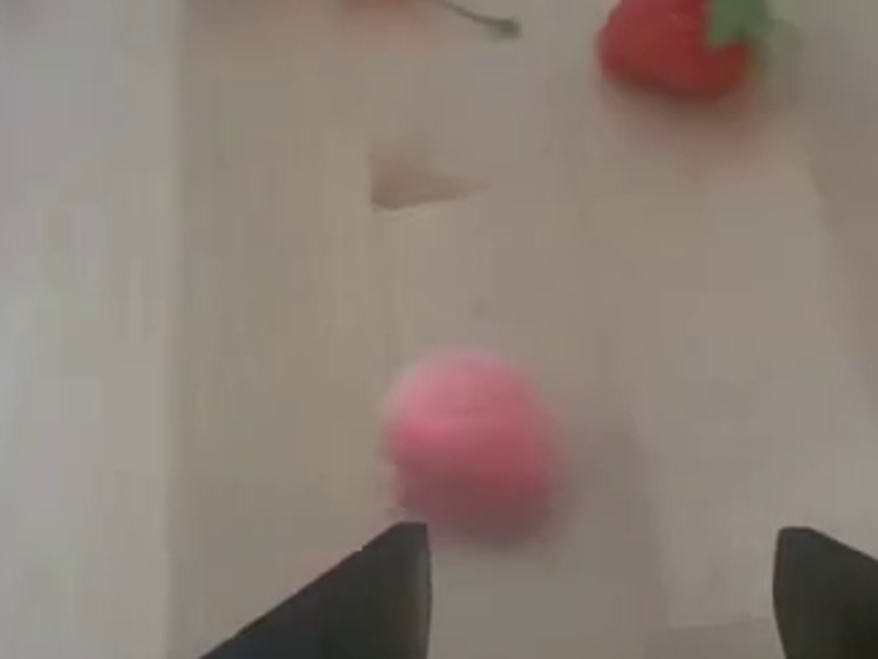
**Question:** How far apart are the fingertips and the pink fruit at <471, 441> in inches? Roughly is fine. Format: JSON
**Answer:** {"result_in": 2}

**Question:** Is the strawberry at <687, 22> at a distance of less than 7 in from the tips of the gripper fingers? Format: JSON
**Answer:** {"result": true}

